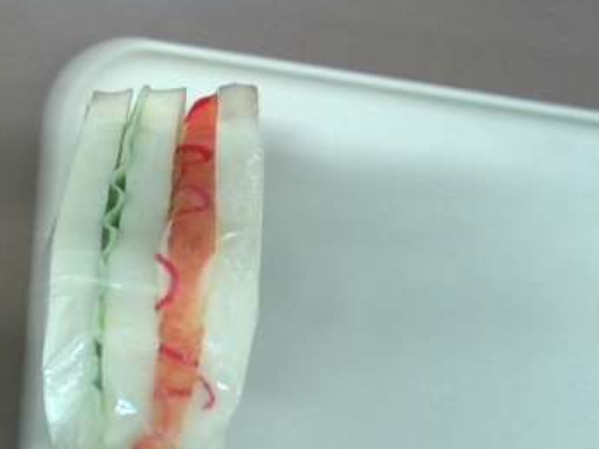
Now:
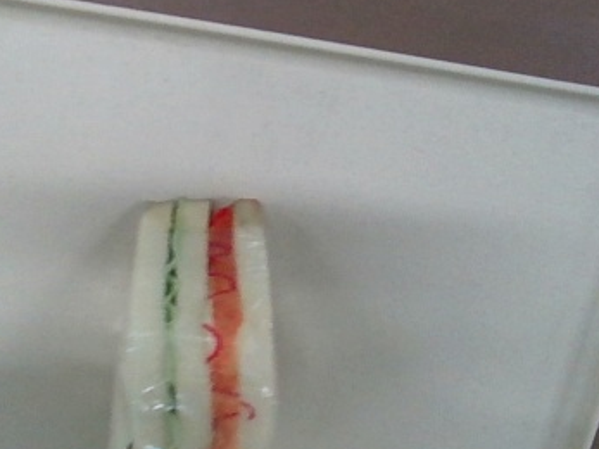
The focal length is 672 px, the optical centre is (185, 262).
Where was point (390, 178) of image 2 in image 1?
out of view
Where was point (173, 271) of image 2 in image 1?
moved
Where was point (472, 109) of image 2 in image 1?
out of view
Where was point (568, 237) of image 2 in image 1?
out of view
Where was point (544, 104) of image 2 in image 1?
out of view
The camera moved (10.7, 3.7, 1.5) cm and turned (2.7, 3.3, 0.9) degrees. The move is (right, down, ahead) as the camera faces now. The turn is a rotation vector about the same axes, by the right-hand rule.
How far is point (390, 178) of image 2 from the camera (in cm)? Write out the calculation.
Same point in image 1: out of view, so can't triangulate
Depth by eye ≈ 27.3 cm
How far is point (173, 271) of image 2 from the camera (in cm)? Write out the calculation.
Same point in image 1: it moved, so can't triangulate
Depth by eye ≈ 23.1 cm
